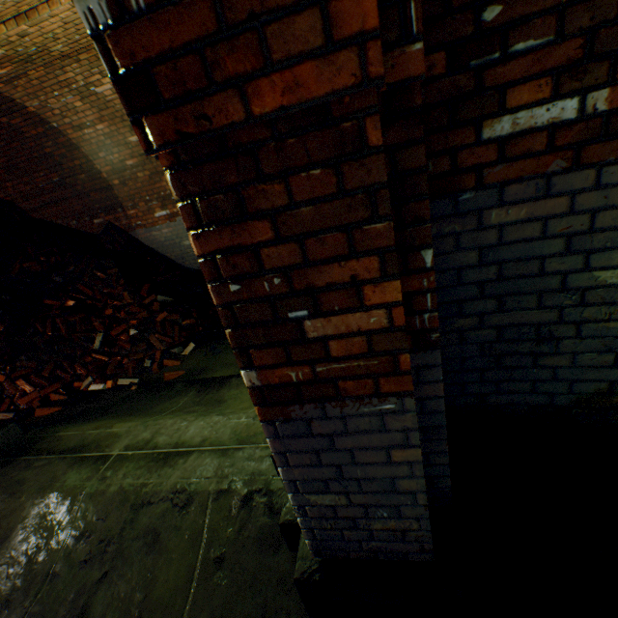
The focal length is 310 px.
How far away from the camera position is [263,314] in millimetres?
1122

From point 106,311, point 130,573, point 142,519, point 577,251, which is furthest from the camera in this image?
point 106,311

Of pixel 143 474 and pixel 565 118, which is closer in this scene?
pixel 565 118

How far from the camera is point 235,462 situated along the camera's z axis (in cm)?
262

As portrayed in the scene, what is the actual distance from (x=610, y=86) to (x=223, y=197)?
4.83ft

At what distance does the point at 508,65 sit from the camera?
1191 mm

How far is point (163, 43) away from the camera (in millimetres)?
773

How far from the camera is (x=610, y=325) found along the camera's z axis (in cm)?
152

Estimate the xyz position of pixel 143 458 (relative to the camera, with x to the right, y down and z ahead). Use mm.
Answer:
(-1565, 1410, 2920)

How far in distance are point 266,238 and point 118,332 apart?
6.23 m

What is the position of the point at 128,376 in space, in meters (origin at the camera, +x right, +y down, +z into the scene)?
(-3.28, 1.22, 5.62)

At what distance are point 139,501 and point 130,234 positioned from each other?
6431mm

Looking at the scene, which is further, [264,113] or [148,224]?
[148,224]

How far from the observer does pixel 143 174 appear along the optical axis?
6.50 m

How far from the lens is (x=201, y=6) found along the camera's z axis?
2.39 ft

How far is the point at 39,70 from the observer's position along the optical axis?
4.57m

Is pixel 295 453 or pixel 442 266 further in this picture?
pixel 442 266

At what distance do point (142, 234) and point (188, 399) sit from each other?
483 centimetres

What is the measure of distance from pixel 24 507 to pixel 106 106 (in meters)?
5.99

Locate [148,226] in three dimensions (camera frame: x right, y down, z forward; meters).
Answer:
(-3.71, -1.90, 7.12)

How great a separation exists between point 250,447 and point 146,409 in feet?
7.07

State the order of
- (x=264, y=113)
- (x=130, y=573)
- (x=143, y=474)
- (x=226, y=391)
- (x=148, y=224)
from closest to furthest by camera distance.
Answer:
1. (x=264, y=113)
2. (x=130, y=573)
3. (x=143, y=474)
4. (x=226, y=391)
5. (x=148, y=224)

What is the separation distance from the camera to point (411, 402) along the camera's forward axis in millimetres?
1190
